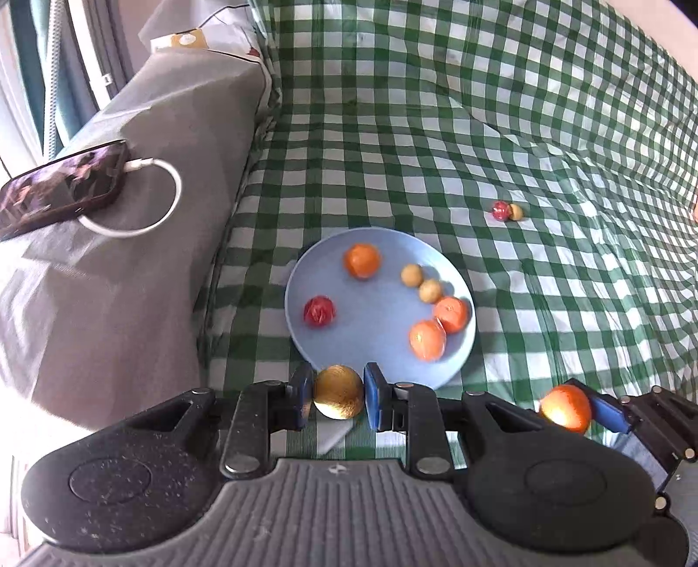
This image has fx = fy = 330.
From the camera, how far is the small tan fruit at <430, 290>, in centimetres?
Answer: 33.6
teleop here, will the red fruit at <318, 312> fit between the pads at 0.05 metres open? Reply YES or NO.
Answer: YES
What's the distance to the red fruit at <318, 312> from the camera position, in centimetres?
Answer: 30.4
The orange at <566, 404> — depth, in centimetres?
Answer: 14.3
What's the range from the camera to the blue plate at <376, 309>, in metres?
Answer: 0.337
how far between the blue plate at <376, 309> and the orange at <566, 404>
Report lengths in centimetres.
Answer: 21.8
